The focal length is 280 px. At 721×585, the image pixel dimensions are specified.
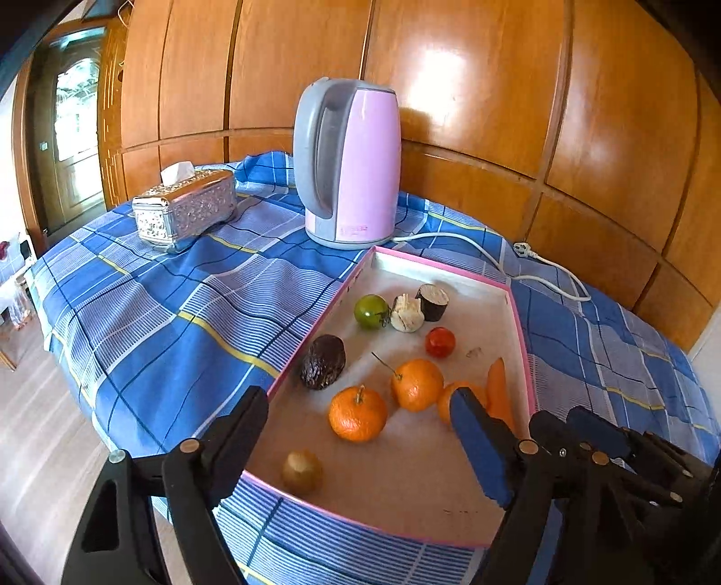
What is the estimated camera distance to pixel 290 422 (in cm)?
17.9

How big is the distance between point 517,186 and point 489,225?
10.4 centimetres

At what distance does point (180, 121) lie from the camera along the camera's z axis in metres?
0.57

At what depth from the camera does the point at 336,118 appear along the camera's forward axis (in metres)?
0.27

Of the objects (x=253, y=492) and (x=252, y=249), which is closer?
(x=253, y=492)

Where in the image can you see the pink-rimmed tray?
[493,322]

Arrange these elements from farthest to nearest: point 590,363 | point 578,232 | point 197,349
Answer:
point 578,232, point 590,363, point 197,349

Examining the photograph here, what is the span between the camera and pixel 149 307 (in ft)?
0.84

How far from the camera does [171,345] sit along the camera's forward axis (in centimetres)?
21.9

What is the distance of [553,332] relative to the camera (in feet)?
1.00

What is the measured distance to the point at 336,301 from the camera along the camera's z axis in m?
0.26

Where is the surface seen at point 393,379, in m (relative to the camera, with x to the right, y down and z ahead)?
(0.026, 0.048, 0.195)

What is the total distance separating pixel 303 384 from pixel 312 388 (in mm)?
16

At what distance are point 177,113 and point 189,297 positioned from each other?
2.553ft

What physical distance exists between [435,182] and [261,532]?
22.84 inches

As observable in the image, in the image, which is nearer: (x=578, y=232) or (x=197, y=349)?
(x=197, y=349)

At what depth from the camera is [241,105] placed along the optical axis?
0.51 m

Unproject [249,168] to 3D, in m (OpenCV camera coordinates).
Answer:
(-0.272, -0.367, 0.592)
